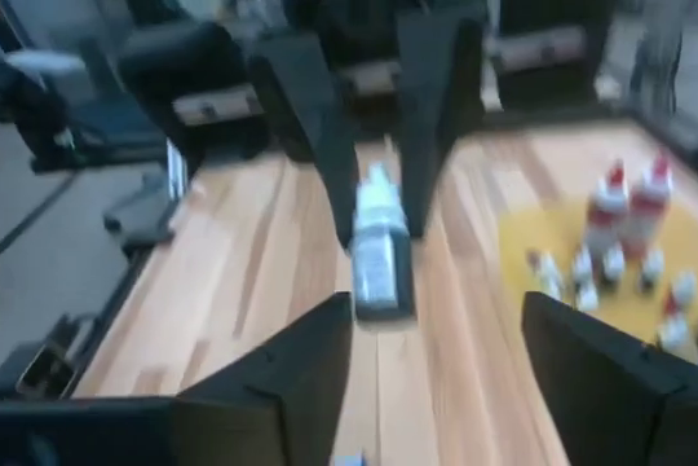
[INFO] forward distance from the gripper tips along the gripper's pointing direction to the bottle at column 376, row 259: 0.4 inches
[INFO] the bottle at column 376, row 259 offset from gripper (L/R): 0.7 inches to the left
